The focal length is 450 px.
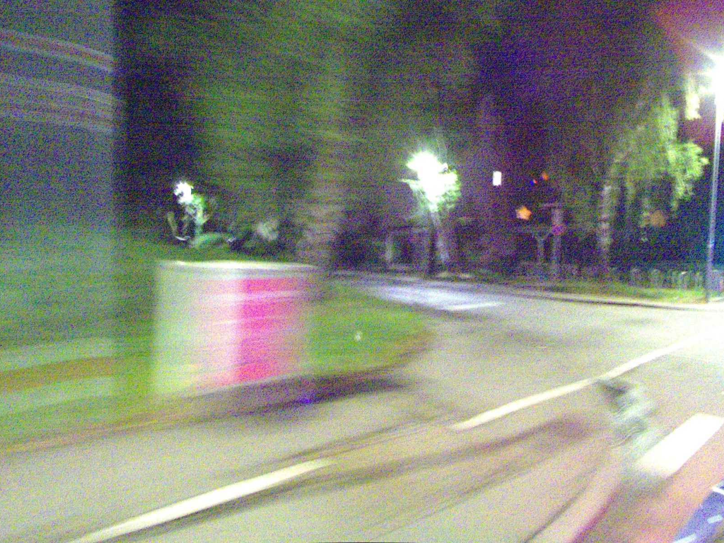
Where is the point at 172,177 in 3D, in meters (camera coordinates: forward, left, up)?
(12.24, 5.14, 2.47)

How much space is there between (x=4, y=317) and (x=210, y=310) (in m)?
2.95

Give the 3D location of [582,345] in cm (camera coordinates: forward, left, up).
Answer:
(796, -393, -126)

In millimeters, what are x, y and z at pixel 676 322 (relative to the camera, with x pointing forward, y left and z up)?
(11021, -7768, -1203)

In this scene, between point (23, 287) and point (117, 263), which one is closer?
point (23, 287)

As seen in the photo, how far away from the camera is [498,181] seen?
3629cm

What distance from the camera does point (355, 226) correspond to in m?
39.1

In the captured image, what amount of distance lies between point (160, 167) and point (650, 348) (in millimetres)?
11027

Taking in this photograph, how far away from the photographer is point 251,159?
571 centimetres

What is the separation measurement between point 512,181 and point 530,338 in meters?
31.7

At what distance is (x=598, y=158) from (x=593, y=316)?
12.9 m

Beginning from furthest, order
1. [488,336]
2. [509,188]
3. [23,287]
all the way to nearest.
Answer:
[509,188], [488,336], [23,287]

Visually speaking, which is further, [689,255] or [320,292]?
[689,255]

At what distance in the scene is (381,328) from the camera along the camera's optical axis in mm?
6518

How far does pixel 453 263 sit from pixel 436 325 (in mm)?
17531

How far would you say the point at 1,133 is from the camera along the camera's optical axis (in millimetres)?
9776

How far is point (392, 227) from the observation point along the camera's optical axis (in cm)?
3489

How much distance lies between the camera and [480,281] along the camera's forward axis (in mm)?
21388

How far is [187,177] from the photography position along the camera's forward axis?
12.5 metres

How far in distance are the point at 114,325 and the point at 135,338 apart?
29.4 inches

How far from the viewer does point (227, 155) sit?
591 centimetres

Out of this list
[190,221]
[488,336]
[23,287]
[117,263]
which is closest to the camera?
[23,287]

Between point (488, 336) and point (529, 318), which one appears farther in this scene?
point (529, 318)
